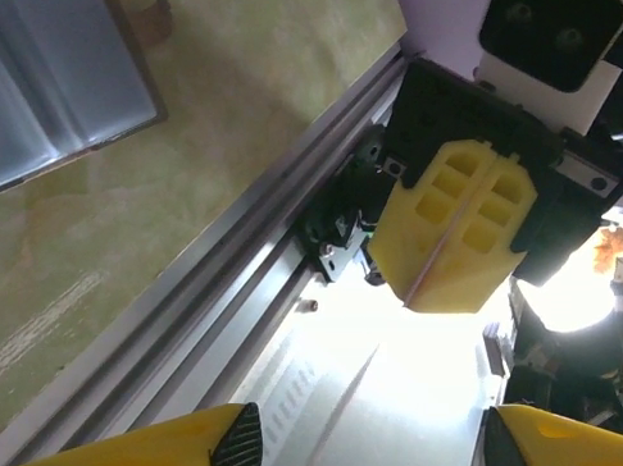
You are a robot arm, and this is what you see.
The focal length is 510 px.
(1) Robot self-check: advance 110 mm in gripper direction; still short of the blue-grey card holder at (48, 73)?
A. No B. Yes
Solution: B
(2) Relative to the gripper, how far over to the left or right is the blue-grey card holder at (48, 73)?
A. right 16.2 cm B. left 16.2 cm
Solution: B
